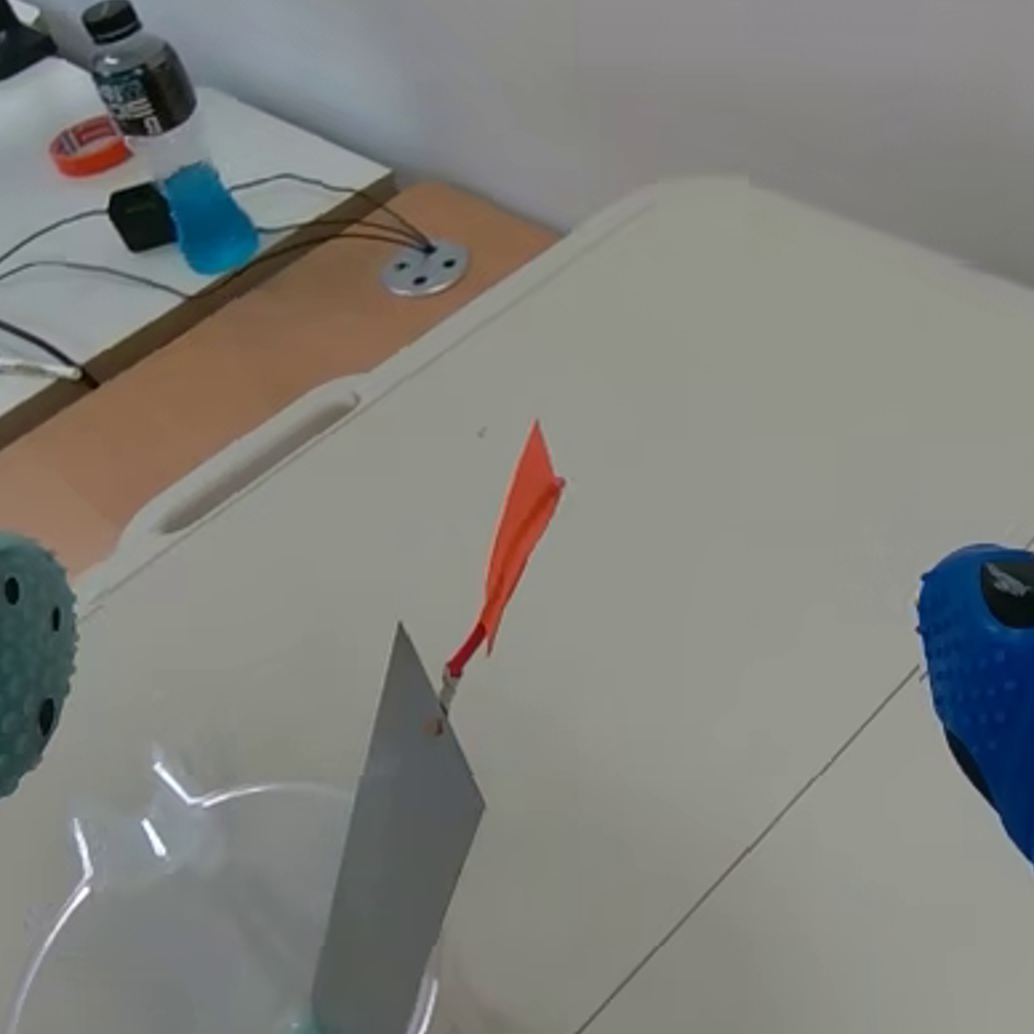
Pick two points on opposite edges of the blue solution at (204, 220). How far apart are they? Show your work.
Real size ≈ 6.1 cm
Opposite edges: (178, 238), (233, 201)
Size in the image = √((233 − 178)² + (238 − 201)²) = 66 px
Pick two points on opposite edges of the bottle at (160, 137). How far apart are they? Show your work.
Real size ≈ 6.0 cm
Opposite edges: (134, 151), (196, 120)
Size in the image = √((196 − 134)² + (151 − 120)²) = 69 px
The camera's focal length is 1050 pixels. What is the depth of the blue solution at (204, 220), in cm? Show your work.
Distance from the camera = focal length × real size / size in the image = 1050 × 6.1 / 66 = 97.0 cm
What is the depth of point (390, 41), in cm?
92.0
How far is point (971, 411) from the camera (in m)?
0.403
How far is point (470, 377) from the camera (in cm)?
46.3
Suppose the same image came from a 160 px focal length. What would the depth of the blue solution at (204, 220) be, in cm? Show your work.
Distance from the camera = focal length × real size / size in the image = 160 × 6.1 / 66 = 14.8 cm
